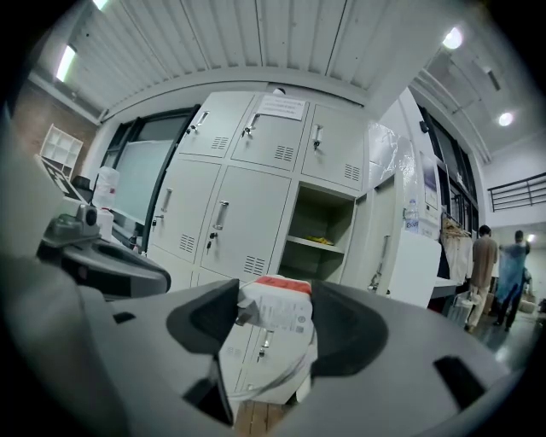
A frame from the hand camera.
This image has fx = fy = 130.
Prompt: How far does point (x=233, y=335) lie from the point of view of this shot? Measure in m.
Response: ~0.423 metres

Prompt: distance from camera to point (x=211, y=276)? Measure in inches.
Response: ~17.7 inches

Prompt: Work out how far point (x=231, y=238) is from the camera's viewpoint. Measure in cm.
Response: ~46.1 centimetres

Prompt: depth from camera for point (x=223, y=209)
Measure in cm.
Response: ~47.2 centimetres

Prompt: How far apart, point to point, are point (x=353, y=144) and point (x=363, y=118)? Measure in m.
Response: ~0.228 metres

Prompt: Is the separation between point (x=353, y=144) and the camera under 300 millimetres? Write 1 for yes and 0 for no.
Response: 0

